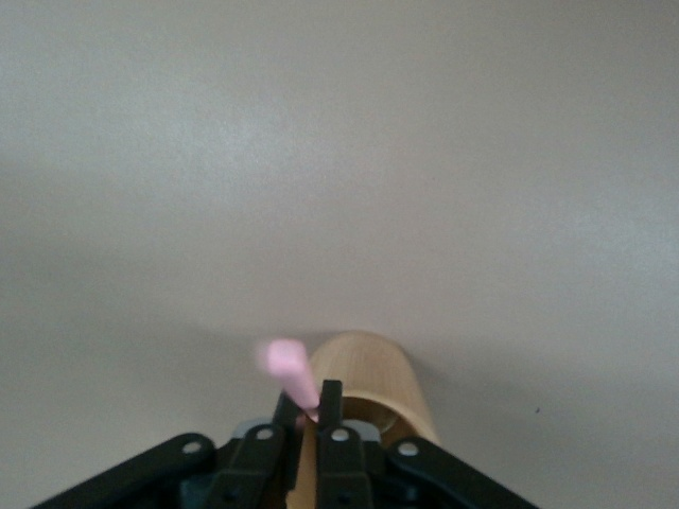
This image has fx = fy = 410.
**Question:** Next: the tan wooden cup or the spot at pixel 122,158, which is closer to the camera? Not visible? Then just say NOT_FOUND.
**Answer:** The tan wooden cup

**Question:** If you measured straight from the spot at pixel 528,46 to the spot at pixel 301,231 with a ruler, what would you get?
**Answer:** 203 millimeters

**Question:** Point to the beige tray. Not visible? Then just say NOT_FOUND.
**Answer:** NOT_FOUND

